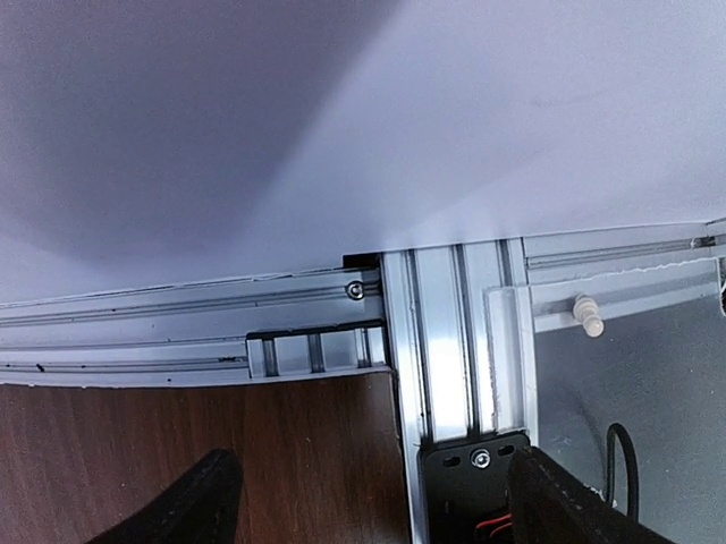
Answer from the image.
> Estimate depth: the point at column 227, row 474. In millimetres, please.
From the viewpoint of this photo, the point at column 227, row 474 is 82 millimetres away.
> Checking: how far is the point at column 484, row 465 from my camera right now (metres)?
The range from the camera to the point at column 484, row 465 is 0.211 metres.
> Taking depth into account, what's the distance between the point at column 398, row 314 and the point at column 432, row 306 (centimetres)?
Going straight from the point at column 398, row 314 to the point at column 432, row 306 covers 2.1 centimetres.
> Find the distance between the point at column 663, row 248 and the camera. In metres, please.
The camera sees the point at column 663, row 248 at a depth of 0.233 metres.
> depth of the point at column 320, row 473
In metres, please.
Looking through the camera, the point at column 320, row 473 is about 0.212 metres away.
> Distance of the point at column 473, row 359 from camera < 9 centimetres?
nope
